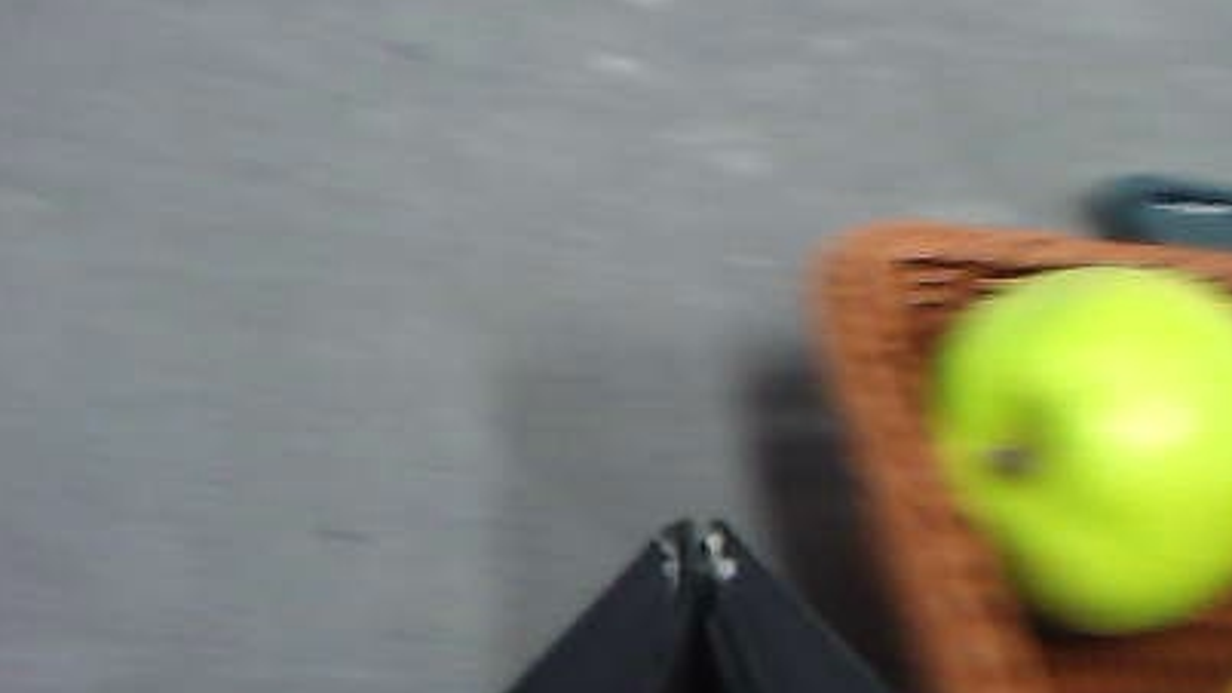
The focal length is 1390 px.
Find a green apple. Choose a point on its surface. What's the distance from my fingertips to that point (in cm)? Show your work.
Where the fingertips would meet: pixel (696, 568), depth ≈ 13.3 cm
Green apple: pixel (1120, 409), depth ≈ 25.1 cm
Ahead = object depth − fingertip depth = 25.1 − 13.3 = 11.8 cm
Right of the fingertips ≈ 7.6 cm
Down from the fingertips ≈ -0.5 cm
Distance = √(ahead² + right² + down²) = √(11.8² + 7.6² + (-0.5)²) = 14.0 cm
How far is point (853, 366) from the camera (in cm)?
26.7
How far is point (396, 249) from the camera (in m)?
0.379
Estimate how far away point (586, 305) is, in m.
0.375
